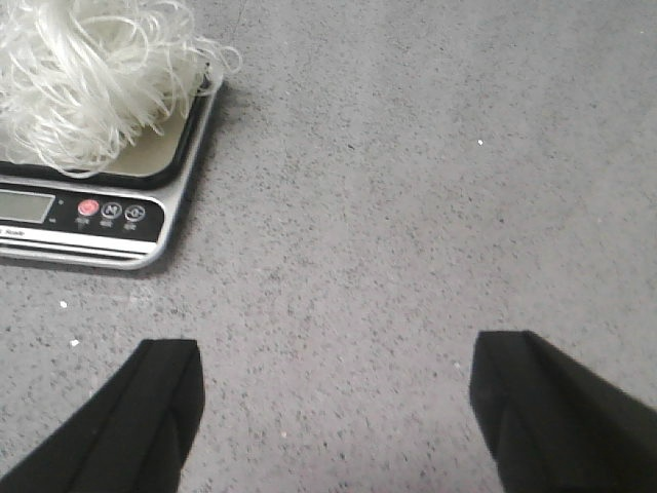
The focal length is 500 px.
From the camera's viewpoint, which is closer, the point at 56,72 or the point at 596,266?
the point at 56,72

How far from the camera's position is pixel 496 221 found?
0.370 m

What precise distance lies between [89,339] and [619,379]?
0.312 meters

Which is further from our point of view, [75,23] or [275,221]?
[275,221]

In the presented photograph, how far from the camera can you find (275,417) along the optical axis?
0.903 feet

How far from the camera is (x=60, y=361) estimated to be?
0.285 meters

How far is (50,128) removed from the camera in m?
0.308

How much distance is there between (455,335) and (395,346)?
3.9 cm

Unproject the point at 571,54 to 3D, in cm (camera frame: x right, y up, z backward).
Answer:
(24.3, 17.8, -50.5)

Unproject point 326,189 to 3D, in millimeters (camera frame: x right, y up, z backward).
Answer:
(1, 34, -375)

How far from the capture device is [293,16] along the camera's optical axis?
0.509 m

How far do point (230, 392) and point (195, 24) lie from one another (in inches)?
14.32

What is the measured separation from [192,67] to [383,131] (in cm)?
15.7

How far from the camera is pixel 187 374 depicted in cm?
9.6

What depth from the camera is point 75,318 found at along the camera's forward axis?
0.984 ft

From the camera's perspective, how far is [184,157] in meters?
0.352

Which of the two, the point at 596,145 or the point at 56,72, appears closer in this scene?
the point at 56,72

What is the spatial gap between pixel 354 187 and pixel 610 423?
31.3 cm

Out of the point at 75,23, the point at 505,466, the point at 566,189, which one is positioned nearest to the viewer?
the point at 505,466

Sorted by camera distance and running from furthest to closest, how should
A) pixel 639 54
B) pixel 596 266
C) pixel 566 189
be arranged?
1. pixel 639 54
2. pixel 566 189
3. pixel 596 266

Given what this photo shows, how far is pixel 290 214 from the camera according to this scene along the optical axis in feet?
1.177

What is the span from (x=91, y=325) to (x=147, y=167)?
0.102 metres

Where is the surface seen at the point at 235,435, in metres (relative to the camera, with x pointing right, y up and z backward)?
(-0.047, -0.106, -0.268)
